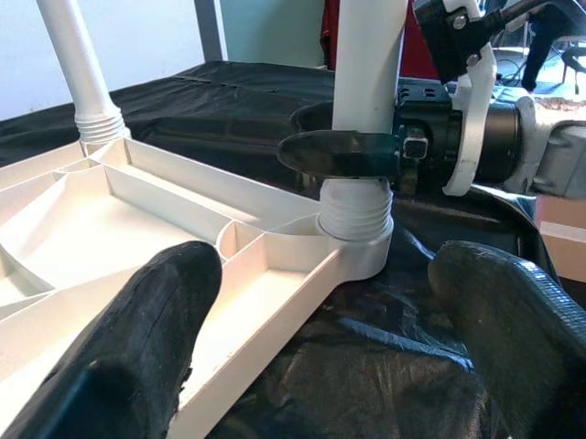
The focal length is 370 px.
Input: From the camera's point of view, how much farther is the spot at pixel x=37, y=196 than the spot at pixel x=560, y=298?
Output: By about 0.258 meters.
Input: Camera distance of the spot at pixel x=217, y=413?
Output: Depth: 0.179 meters.
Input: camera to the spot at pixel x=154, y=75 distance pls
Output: The depth is 0.824 meters.
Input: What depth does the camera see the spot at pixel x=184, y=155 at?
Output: 0.445 meters, roughly.
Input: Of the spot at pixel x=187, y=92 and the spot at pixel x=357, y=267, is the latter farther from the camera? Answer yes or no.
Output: No
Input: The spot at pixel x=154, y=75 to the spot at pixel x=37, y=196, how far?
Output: That's roughly 0.588 meters.
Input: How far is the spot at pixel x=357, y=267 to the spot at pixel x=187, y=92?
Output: The distance is about 0.546 meters.
